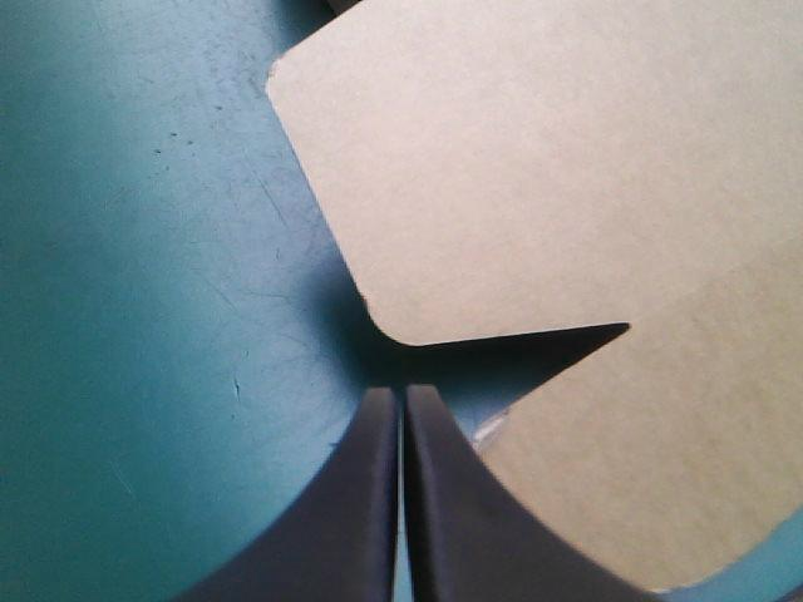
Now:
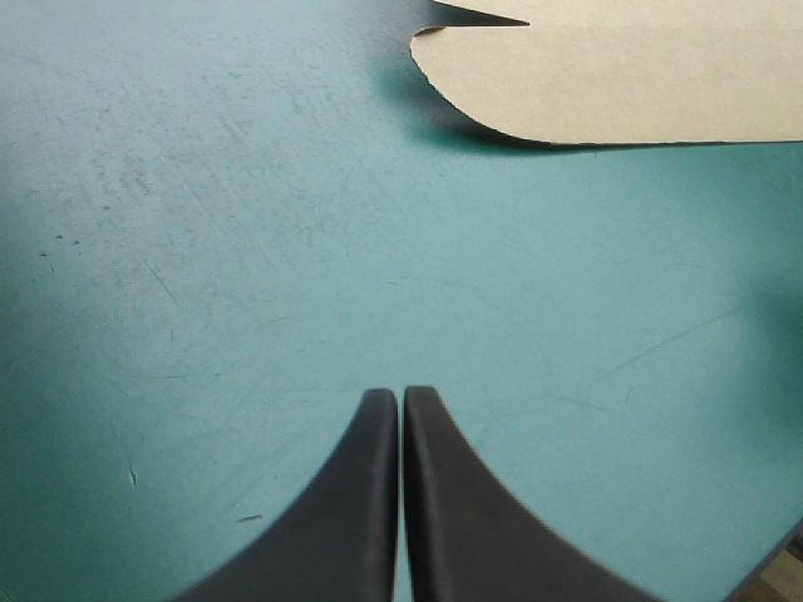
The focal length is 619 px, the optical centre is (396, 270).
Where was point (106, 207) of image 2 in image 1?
[218, 107]
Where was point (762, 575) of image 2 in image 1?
out of view
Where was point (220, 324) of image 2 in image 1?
[323, 248]
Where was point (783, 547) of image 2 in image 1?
out of view
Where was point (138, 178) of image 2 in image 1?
[250, 78]
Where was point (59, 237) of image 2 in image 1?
[173, 135]
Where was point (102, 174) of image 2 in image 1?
[215, 70]
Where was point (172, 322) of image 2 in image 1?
[278, 240]
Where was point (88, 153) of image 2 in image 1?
[202, 44]
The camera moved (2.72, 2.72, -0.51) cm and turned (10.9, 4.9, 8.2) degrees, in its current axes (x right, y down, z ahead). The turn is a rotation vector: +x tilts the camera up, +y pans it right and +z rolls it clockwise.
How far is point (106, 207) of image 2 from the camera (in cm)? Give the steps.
In image 1: (218, 107)
Lens distortion: small
With the camera's turn undone = (218, 107) rotated by (-10.9, -4.9, -8.2) degrees = (152, 256)
Parallax in y = 256 − 207 = 49 px
Pixels from centre = 256 − 270 = -14 px
Depth = (focal length × move down − pixels from centre × move ahead) ÷ parallax = (619 × 2.72 − (-14) × (-0.51)) ÷ 49 = (1683.68 − 7.14) ÷ 49 = 1676.54 ÷ 49 = 34.2 cm
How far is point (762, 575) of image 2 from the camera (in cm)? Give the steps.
In image 1: out of view, so can't triangulate
Depth ≈ 25.4 cm
